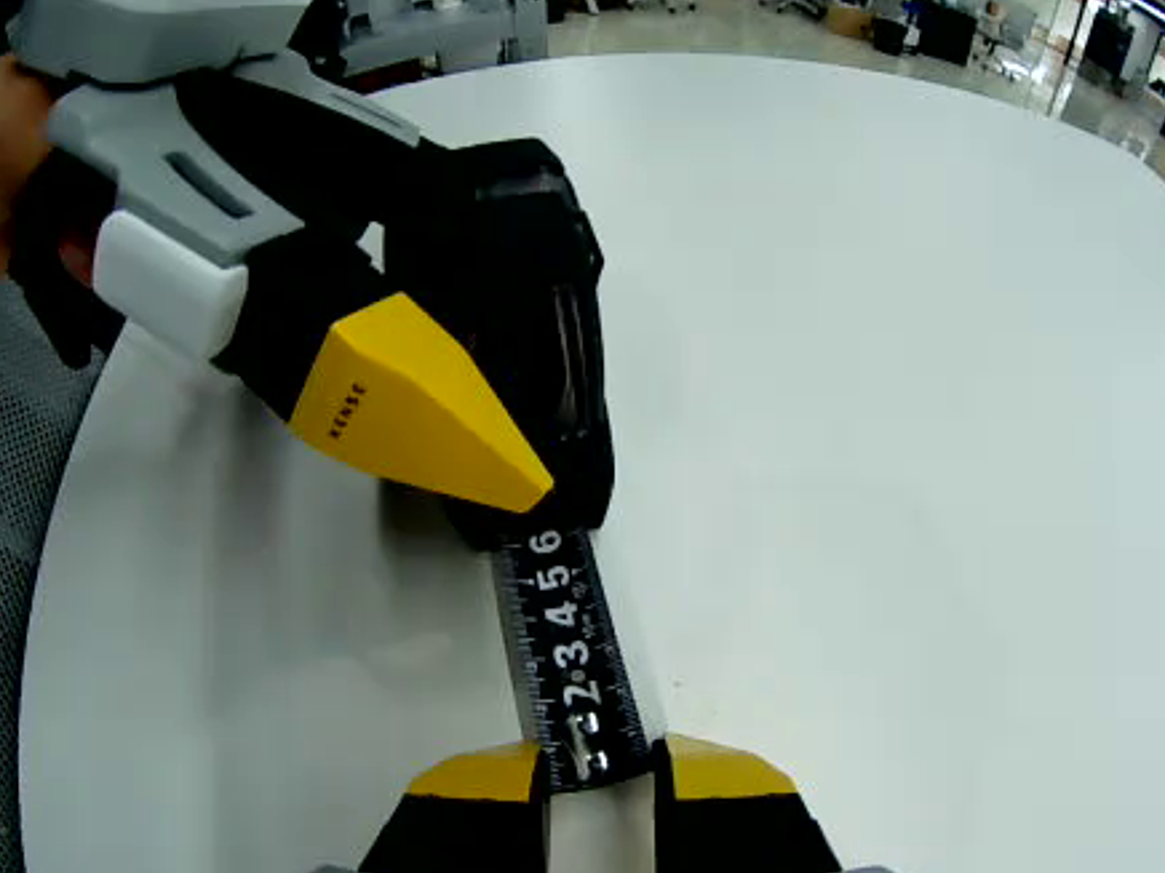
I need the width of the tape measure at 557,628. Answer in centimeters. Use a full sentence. Edge to edge, the tape measure at 557,628 spans 2.3 centimeters.
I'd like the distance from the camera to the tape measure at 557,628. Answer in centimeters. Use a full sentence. Along the camera's viewing axis, the tape measure at 557,628 is 12.1 centimeters out.
